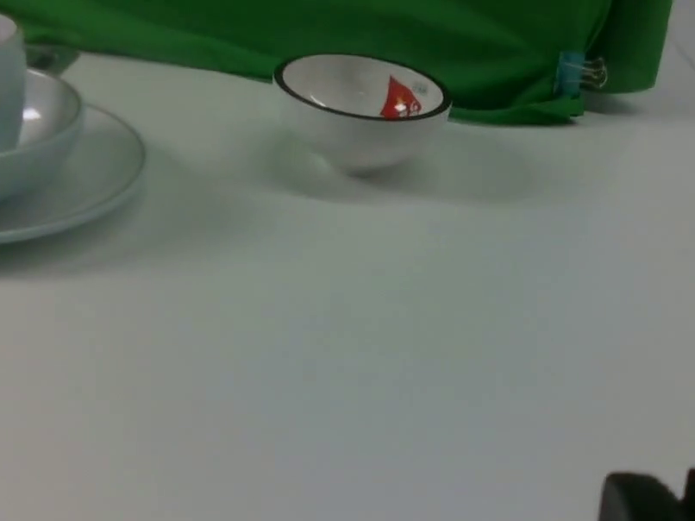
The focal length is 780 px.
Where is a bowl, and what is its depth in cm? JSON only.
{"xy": [366, 89], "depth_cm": 54.6}
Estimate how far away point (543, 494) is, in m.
0.309
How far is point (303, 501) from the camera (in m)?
0.289
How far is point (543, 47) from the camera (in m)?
0.617
